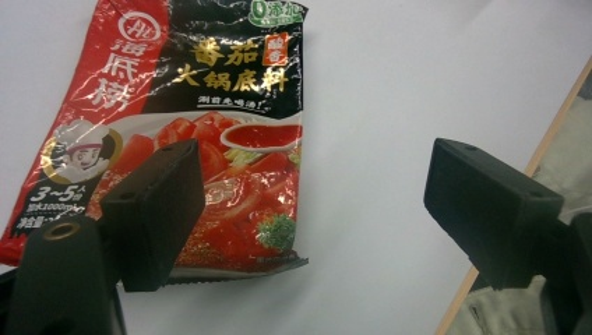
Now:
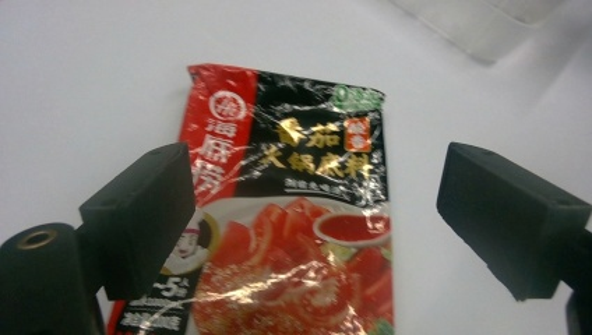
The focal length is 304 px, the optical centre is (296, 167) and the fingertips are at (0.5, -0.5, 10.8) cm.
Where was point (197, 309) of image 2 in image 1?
[92, 210]
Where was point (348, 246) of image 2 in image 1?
[254, 151]
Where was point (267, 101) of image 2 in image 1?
[181, 20]
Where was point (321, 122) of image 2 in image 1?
[239, 39]
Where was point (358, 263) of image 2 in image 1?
[262, 165]
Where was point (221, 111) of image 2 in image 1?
[131, 32]
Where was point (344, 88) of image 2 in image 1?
[262, 3]
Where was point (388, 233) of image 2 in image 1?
[298, 139]
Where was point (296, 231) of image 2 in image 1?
[202, 140]
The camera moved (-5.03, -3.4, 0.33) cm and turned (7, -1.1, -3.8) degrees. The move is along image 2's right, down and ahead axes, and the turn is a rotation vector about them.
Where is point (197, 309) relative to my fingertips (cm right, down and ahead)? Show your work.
Match in image 1: (92, 210)
Lens distortion: small
Without the rotation = (92, 210) rotated by (-7, 1.1, 3.8) degrees = (92, 234)
Shift in x = 92 − 197 = -105 px
Pixels from centre = 92 − 296 = -204 px
Depth = (focal length × move right − pixels from centre × move ahead) ÷ shift = (304 × (-5.03) − (-204) × 0.33) ÷ (-105) = (-1529.12 − (-67.32)) ÷ (-105) = -1461.8 ÷ (-105) = 13.9 cm
Right of the camera = (x − centre x) × depth ÷ focal length = (197 − 296) × 13.9 ÷ 304 = -4.5 cm
Down from the camera = (y − centre y) × depth ÷ focal length = (309 − 167) × 13.9 ÷ 304 = 6.5 cm
From the fingertips = (right, down, depth) − fingertips = (-4.5, 6.5, 13.9) − (0.5, -0.5, 10.8) = (-5.0, 7.0, 3.1) cm
Between the fingers? no
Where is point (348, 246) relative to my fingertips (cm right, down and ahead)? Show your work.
Match in image 1: (254, 151)
Lens distortion: small
Without the rotation = (254, 151) rotated by (-7, 1.1, 3.8) degrees = (260, 186)
Shift in x = 260 − 348 = -88 px
Pixels from centre = 260 − 296 = -36 px
Depth = (focal length × move right − pixels from centre × move ahead) ÷ shift = (304 × (-5.03) − (-36) × 0.33) ÷ (-88) = (-1529.12 − (-11.88)) ÷ (-88) = -1517.24 ÷ (-88) = 17.2 cm
Right of the camera = (x − centre x) × depth ÷ focal length = (348 − 296) × 17.2 ÷ 304 = 2.9 cm
Down from the camera = (y − centre y) × depth ÷ focal length = (246 − 167) × 17.2 ÷ 304 = 4.5 cm
From the fingertips = (right, down, depth) − fingertips = (2.9, 4.5, 17.2) − (0.5, -0.5, 10.8) = (2.4, 5.0, 6.4) cm
Between the fingers? no
